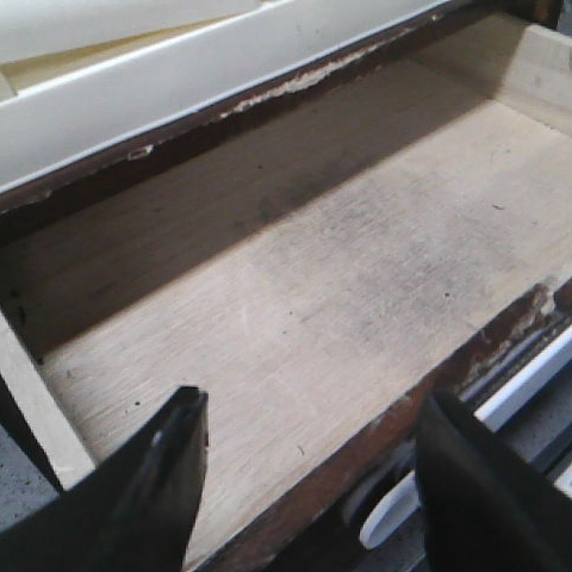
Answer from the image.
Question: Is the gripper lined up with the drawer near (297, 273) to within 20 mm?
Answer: no

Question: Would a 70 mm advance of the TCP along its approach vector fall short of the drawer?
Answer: yes

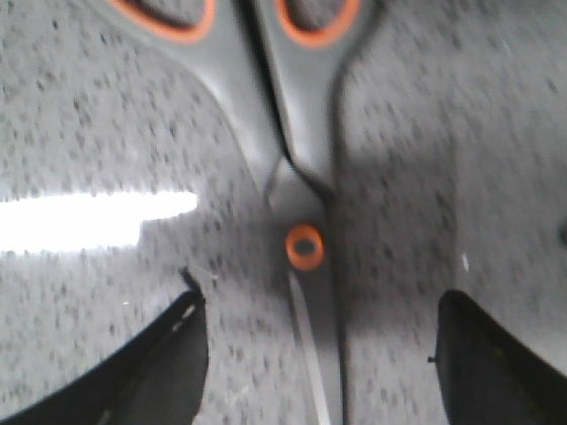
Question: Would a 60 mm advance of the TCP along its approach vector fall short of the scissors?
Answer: no

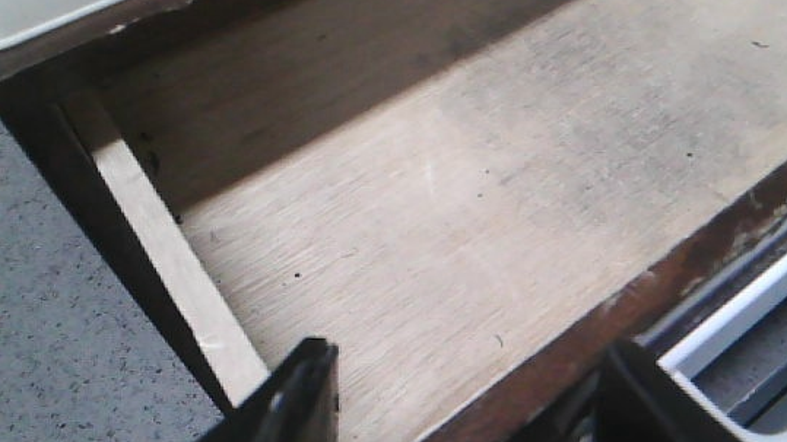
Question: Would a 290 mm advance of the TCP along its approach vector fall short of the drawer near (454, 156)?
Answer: no

